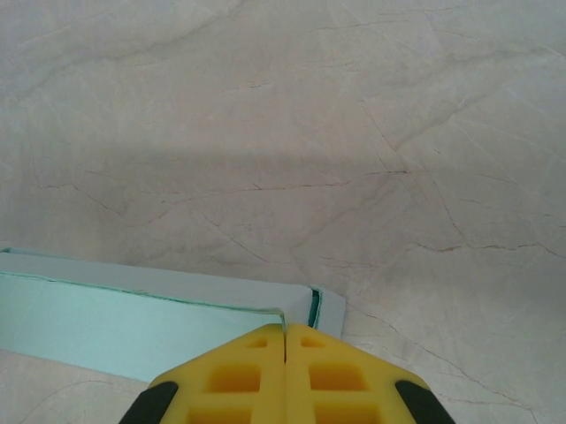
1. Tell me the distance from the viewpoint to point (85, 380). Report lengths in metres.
0.248 meters
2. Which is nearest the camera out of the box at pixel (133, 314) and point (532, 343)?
the box at pixel (133, 314)
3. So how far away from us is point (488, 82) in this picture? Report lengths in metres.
0.217 meters
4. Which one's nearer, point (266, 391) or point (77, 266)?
point (266, 391)
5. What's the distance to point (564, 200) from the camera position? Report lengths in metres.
0.193 meters
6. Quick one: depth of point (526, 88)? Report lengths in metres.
0.210 meters
